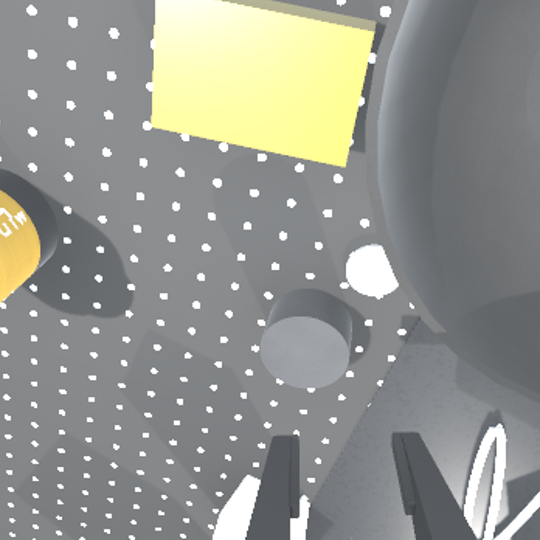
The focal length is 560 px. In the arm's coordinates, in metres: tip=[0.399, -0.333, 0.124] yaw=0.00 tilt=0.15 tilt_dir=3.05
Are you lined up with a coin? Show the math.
Coin: at (370, 272)
Spot straight below the gripper: (363, 235)
Gap right in the image: about 0.003 m
Gap up in the image: about -0.016 m
Image right, in the arm's axes = (cos(yaw), sin(yaw)) = (cos(0.00), sin(0.00)) = (1.000, 0.000)
Image up, in the arm's axes = (-sin(yaw), cos(yaw)) = (0.000, 1.000)
Move = gap right * image right + gap up * image up = 0.003 * (1.000, 0.000) + (-0.016) * (0.000, 1.000) = (0.003, -0.016) m
Goal = tip + move = (0.399, -0.333) + (0.003, -0.016) = (0.402, -0.349) m
Length of the move = sqrt(0.003^2 + (-0.016)^2) = 0.016 m
Lined up (within 0.02 m)? 0.016 < 0.02, so yes
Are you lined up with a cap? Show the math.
Cap: at (308, 339)
Spot straight below the gripper: (363, 235)
Gap right in the image: about -0.021 m
Gap up in the image: about -0.037 m
Image right, in the arm's axes = (cos(yaw), sin(yaw)) = (cos(0.00), sin(0.00)) = (1.000, 0.000)
Image up, in the arm's axes = (-sin(yaw), cos(yaw)) = (0.000, 1.000)
Move = gap right * image right + gap up * image up = -0.021 * (1.000, 0.000) + (-0.037) * (0.000, 1.000) = (-0.021, -0.037) m
Goal = tip + move = (0.399, -0.333) + (-0.021, -0.037) = (0.378, -0.370) m
Length of the move = sqrt((-0.021)^2 + (-0.037)^2) = 0.043 m
Lined up (within 0.02 m)? 0.043 >= 0.02, so no
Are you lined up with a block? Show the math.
Block: at (258, 72)
Spot straight below the gripper: (363, 235)
Gap right in the image: about -0.035 m
Gap up in the image: about 0.070 m
Image right, in the arm's axes = (cos(yaw), sin(yaw)) = (cos(0.00), sin(0.00)) = (1.000, 0.000)
Image up, in the arm's axes = (-sin(yaw), cos(yaw)) = (0.000, 1.000)
Move = gap right * image right + gap up * image up = -0.035 * (1.000, 0.000) + 0.070 * (0.000, 1.000) = (-0.035, 0.070) m
Goal = tip + move = (0.399, -0.333) + (-0.035, 0.070) = (0.364, -0.263) m
Length of the move = sqrt((-0.035)^2 + 0.070^2) = 0.078 m
Lined up (within 0.02 m)? 0.078 >= 0.02, so no
